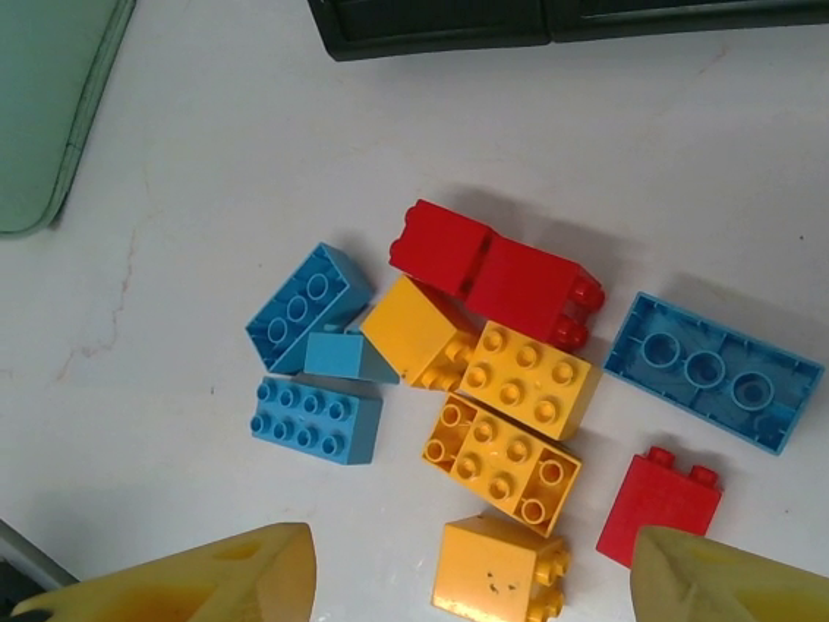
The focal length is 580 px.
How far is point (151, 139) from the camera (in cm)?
40.5
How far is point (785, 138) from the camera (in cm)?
21.2
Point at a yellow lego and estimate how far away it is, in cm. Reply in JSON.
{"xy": [498, 575], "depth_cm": 20.7}
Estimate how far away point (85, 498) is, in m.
0.383
